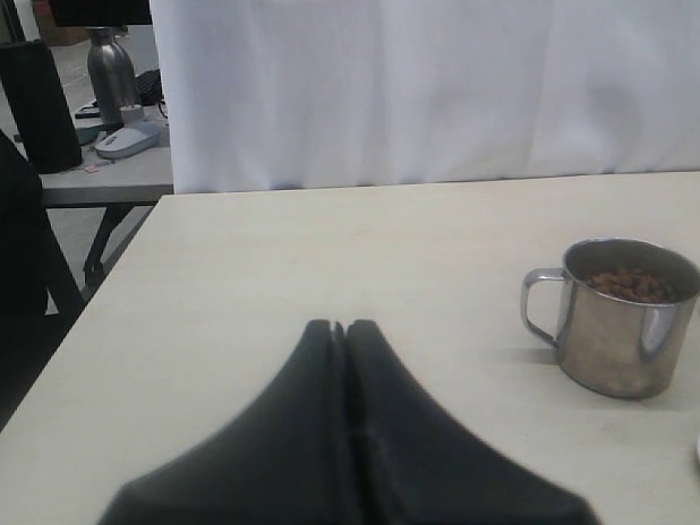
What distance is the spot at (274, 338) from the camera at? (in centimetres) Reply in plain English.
The camera sees the spot at (274, 338) at a depth of 44.9 cm.

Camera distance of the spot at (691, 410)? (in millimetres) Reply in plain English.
Relative to the camera, the spot at (691, 410) sits at a depth of 364 mm.

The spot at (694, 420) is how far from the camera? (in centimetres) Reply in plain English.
In camera coordinates, the spot at (694, 420) has a depth of 35.8 cm.

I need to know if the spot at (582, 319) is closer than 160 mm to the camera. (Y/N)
N

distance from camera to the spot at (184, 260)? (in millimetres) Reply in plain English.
The distance between the lens and the spot at (184, 260) is 563 mm.

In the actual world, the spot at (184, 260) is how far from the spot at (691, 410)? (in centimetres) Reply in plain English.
A string stretched from the spot at (184, 260) to the spot at (691, 410) would measure 44.4 cm.

